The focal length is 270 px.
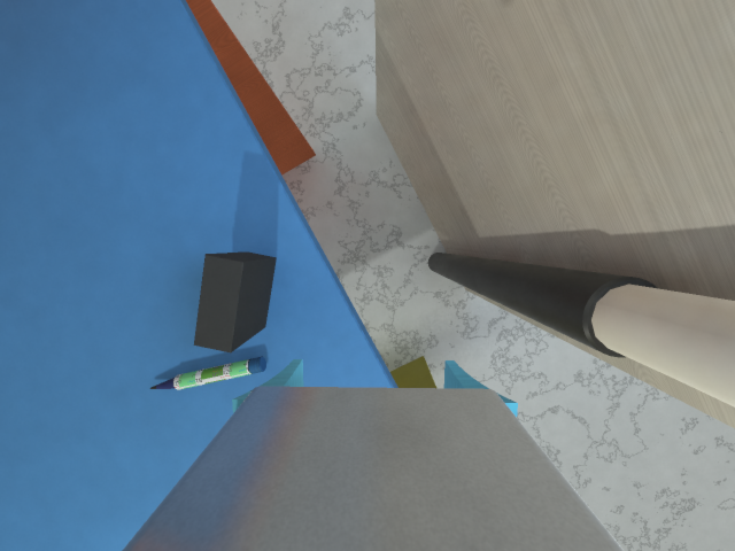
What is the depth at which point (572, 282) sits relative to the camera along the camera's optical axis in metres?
0.335

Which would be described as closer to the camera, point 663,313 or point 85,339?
point 663,313

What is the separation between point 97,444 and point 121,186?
1.099ft

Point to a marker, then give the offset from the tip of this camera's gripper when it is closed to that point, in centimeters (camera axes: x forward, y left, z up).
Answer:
(215, 374), offset (18.2, 18.3, -6.6)

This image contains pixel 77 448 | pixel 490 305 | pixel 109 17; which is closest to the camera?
pixel 109 17

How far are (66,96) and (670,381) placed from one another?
0.813 metres

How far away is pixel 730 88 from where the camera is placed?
7.08 inches

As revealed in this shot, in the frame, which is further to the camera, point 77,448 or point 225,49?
point 225,49

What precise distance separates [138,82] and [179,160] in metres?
0.094

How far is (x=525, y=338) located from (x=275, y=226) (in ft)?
4.225

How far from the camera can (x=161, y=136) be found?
31.2 cm

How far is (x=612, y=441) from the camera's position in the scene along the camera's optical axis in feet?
4.216

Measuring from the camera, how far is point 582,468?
130.6 cm

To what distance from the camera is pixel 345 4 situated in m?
1.120

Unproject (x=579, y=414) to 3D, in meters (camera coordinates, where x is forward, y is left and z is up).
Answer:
(1.277, -0.987, -0.650)

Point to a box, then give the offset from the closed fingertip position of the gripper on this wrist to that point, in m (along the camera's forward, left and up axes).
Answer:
(233, 299), offset (0.105, 0.123, 0.030)

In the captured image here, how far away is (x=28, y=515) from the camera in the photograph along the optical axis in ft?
1.231

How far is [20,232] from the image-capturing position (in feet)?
1.085

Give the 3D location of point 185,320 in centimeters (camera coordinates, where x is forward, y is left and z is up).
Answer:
(33.5, 22.3, -5.6)
